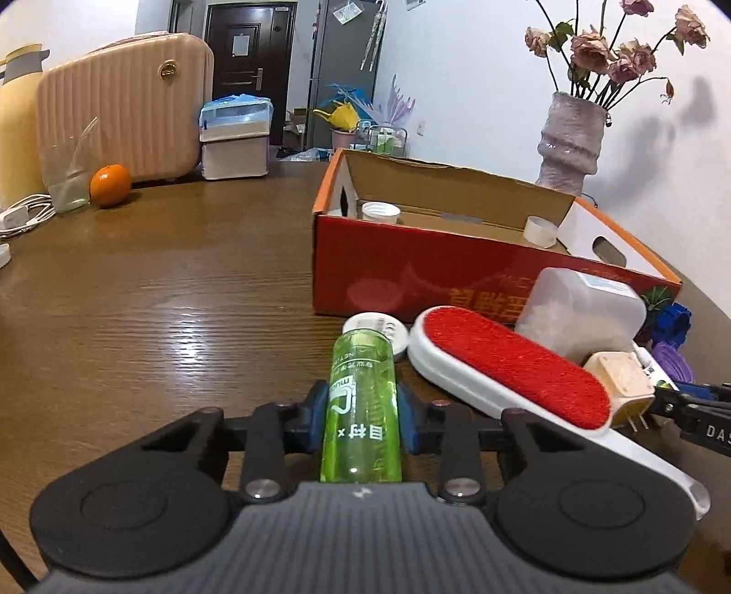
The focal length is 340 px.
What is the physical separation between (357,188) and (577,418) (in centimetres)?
34.3

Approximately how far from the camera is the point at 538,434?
0.279ft

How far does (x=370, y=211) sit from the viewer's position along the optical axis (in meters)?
0.362

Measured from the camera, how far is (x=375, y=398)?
0.435 feet

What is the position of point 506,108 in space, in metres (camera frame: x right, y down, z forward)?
(0.527, -0.732, 1.039)

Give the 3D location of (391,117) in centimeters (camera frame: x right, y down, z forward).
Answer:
(19.4, -136.6, 221.9)

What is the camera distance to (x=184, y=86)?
35.4cm

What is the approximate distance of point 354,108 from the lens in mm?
2345

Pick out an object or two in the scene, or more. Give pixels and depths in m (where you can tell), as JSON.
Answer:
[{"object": "round tin", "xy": [386, 330]}, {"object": "table", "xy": [160, 297], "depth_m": 0.222}, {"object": "green bottle", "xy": [363, 402], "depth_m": 0.129}]

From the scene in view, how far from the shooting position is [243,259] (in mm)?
278

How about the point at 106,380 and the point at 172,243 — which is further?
the point at 172,243

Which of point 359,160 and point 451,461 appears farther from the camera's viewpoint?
point 359,160

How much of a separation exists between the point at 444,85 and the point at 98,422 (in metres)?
1.867

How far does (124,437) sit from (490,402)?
0.188 metres

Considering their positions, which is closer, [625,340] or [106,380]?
[106,380]

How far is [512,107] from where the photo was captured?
1.006 metres

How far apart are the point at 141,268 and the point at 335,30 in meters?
3.024

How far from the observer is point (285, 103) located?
395.6cm
